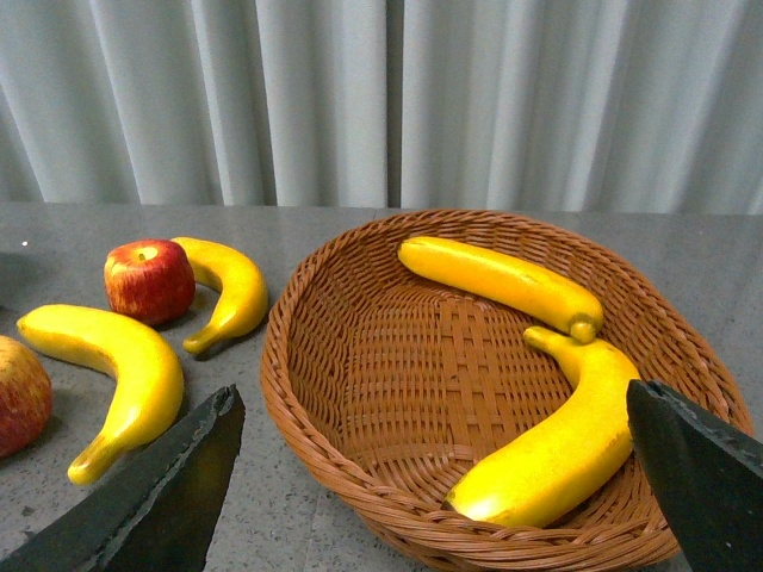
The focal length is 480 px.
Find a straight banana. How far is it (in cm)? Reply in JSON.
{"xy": [500, 281], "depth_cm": 37.6}
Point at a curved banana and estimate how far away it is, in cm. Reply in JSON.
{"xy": [560, 441], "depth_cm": 23.3}
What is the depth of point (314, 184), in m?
0.657
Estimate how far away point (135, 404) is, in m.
0.275
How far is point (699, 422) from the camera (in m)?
0.080
